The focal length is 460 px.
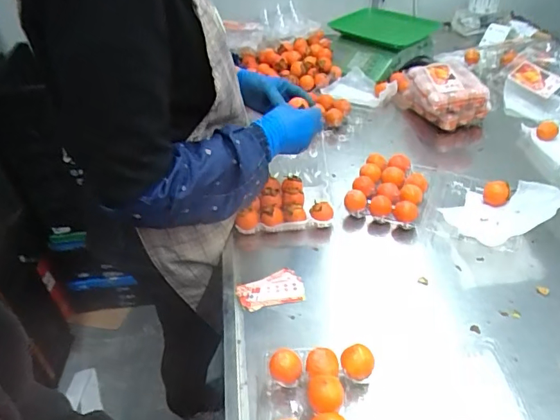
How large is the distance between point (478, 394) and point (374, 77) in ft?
3.351

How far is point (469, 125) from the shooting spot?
111.6cm

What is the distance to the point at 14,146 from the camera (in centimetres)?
130.8

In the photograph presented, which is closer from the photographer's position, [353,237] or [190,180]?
[190,180]

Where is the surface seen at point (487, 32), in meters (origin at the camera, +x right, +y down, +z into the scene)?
(0.684, -0.585, 1.514)

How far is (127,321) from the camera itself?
171.6cm

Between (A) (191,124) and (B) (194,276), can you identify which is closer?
(A) (191,124)

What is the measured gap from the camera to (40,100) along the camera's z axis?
125.0 centimetres

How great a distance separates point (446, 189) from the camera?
923 millimetres

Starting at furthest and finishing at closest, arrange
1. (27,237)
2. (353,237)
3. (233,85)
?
(27,237) > (353,237) > (233,85)

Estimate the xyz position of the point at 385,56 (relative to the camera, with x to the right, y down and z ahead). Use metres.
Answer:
(0.301, -0.438, 1.313)

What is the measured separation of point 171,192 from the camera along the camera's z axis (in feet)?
1.983

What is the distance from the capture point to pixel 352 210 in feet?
2.867

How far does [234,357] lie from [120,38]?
436 millimetres

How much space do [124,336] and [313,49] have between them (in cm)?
119.0

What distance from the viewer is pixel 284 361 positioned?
0.598 metres

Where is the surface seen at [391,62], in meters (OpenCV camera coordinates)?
(0.320, -0.423, 1.324)

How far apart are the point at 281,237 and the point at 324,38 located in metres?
0.840

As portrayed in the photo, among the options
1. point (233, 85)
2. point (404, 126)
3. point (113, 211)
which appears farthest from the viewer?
point (404, 126)

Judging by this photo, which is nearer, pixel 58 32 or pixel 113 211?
pixel 58 32

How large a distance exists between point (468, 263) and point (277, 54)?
0.840m

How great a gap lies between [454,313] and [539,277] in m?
0.206

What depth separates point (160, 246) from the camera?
751 mm
